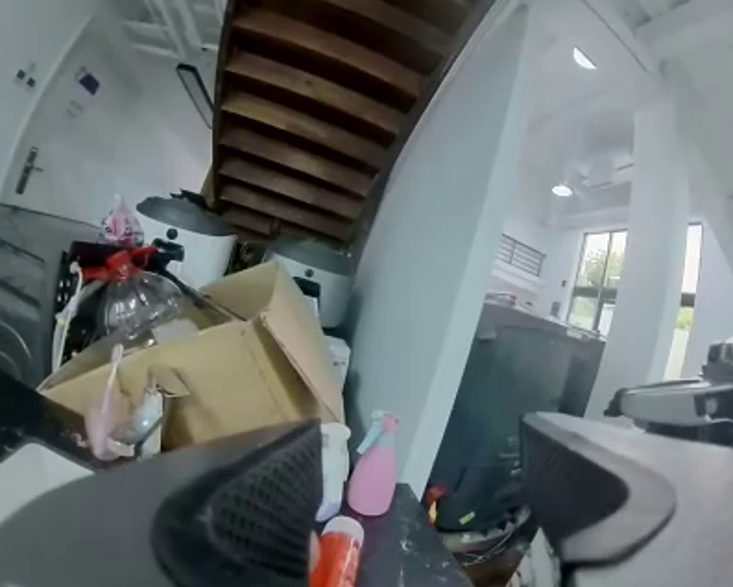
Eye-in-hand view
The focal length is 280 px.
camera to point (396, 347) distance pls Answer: 45.8 inches.
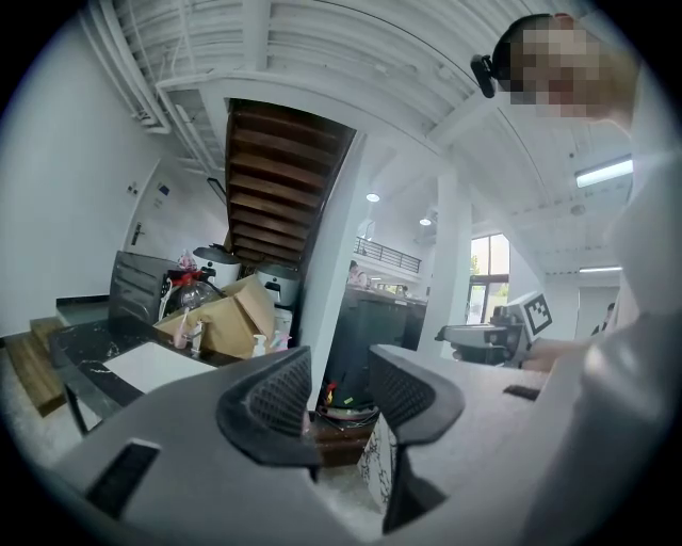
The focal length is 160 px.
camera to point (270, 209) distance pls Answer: 78.9 inches.
